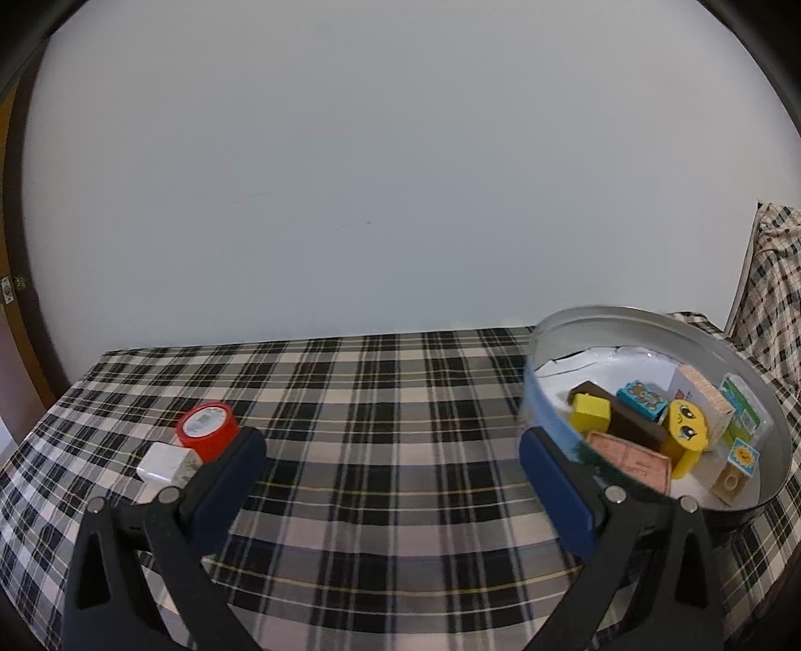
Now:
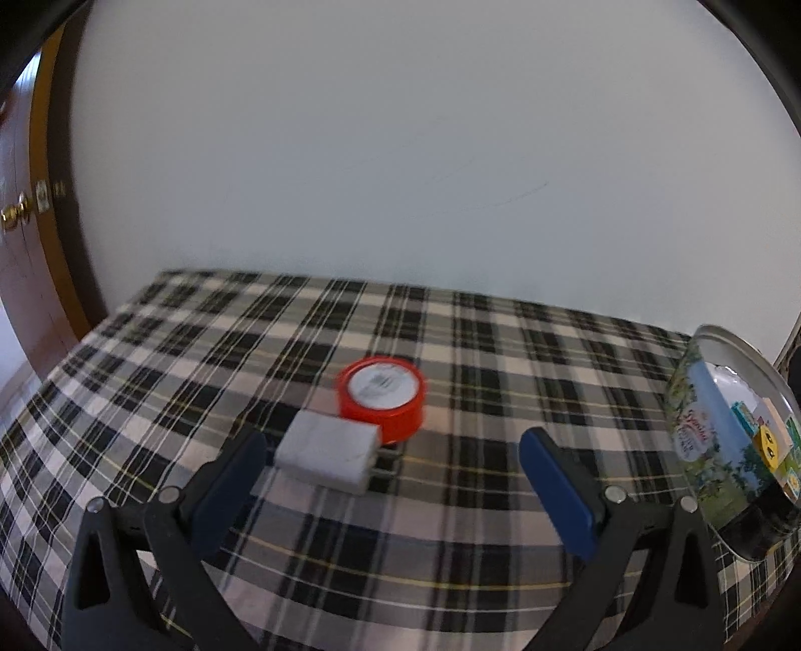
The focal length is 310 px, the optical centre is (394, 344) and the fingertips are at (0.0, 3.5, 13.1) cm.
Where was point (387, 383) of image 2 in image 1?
[206, 420]
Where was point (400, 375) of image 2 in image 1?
[218, 414]
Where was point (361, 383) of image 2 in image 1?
[190, 421]
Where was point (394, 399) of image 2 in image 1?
[206, 430]
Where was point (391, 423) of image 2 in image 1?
[202, 446]
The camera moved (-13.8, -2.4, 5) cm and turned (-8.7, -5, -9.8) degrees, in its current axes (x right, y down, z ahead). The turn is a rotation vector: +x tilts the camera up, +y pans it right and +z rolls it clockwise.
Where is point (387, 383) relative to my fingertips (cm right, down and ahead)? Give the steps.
Match in image 1: (206, 420)
Lens distortion: too large to triangulate
Estimated depth ≈ 17.9 cm
Right of the camera = (x - centre x) × depth / focal length = (387 - 394) × 17.9 / 310 = -0.4 cm
Down from the camera = (y - centre y) × depth / focal length = (383 - 344) × 17.9 / 310 = 2.3 cm
From the fingertips = (right, down, depth) - fingertips = (-0.4, 2.3, 17.9) - (0.0, 3.5, 13.1) = (-0.4, -1.2, 4.8) cm
Between the fingers? no
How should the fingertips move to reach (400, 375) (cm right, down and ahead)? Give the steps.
Match in image 1: (218, 414)
Lens distortion: too large to triangulate
Estimated depth ≈ 18.5 cm
Right of the camera = (x - centre x) × depth / focal length = (400 - 394) × 18.5 / 310 = 0.4 cm
Down from the camera = (y - centre y) × depth / focal length = (375 - 344) × 18.5 / 310 = 1.9 cm
From the fingertips = (right, down, depth) - fingertips = (0.4, 1.9, 18.5) - (0.0, 3.5, 13.1) = (0.4, -1.6, 5.4) cm
Between the fingers? no
